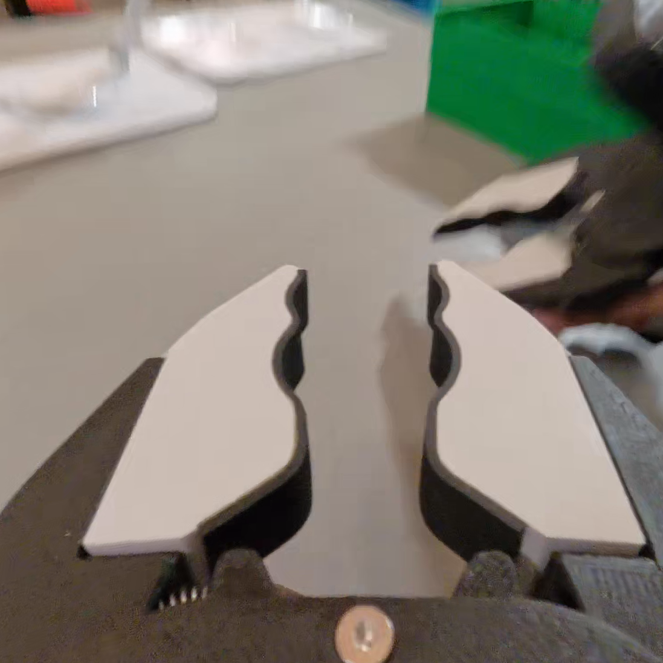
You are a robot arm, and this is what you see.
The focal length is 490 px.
**Question:** Where along the depth axis is pixel (498, 69), counting from the camera? Answer in a sentence.
**Answer:** Pixel (498, 69) sits about 0.415 meters away.

**Question:** Depth check: is pixel (648, 63) in front of pixel (365, 95) from the camera's point of view? (yes/no)
**Answer:** yes

**Question:** What's the depth to pixel (178, 553)? Tell me briefly.
**Answer:** Close to 0.066 meters.

**Question:** Pixel (185, 229) — depth? Tell me briefly.
**Answer:** Approximately 0.337 meters.

**Question:** Pixel (359, 455): more than 0.5 meters from the lens or not? (yes/no)
**Answer:** no

**Question:** How far does the camera sit from pixel (526, 191)? Answer in a sentence.
**Answer:** Its depth is about 0.255 meters.

